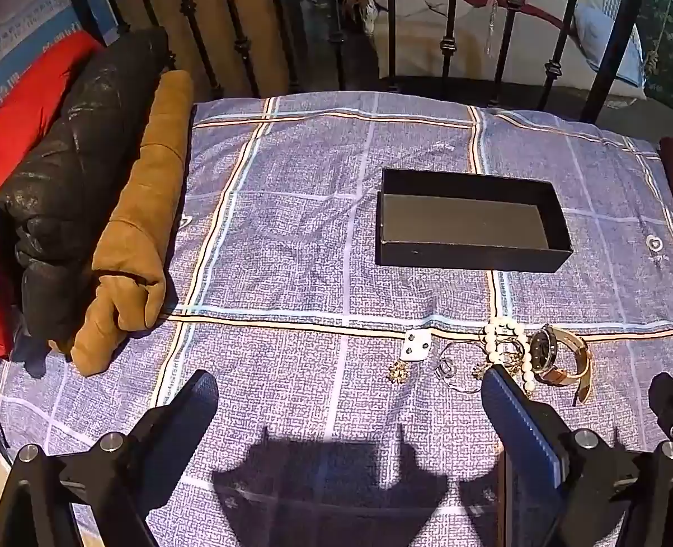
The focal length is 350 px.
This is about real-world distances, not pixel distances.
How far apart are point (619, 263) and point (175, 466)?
0.454 meters

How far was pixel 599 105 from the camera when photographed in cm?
51.4

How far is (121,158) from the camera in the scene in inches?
12.16

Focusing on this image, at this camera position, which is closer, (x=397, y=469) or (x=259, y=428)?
(x=397, y=469)

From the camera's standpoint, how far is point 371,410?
0.870ft

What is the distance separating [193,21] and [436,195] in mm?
696

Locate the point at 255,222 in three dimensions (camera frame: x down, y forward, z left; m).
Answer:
(-0.057, 0.375, 0.091)

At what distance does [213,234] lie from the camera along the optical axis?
0.377 m

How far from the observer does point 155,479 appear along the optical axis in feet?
0.218

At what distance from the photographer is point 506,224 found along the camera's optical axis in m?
0.351

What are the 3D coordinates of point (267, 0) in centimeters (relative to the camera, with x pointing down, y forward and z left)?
(-56.3, 53.5, 15.1)

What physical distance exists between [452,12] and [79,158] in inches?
25.10

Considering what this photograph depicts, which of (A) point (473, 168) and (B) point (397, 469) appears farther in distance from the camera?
(A) point (473, 168)

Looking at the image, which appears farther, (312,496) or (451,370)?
(451,370)

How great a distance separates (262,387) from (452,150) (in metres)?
0.354

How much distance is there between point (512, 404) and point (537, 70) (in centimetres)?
123.1

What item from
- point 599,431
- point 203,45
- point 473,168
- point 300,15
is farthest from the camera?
point 300,15

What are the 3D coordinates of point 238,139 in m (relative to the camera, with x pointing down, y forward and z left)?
(-0.192, 0.455, 0.142)

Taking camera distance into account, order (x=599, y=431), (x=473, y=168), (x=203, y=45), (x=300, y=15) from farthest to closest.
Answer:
1. (x=300, y=15)
2. (x=203, y=45)
3. (x=473, y=168)
4. (x=599, y=431)

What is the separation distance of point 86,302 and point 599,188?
0.635m

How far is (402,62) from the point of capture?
3.196 ft

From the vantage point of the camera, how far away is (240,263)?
0.353 m

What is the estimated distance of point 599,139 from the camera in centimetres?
40.4
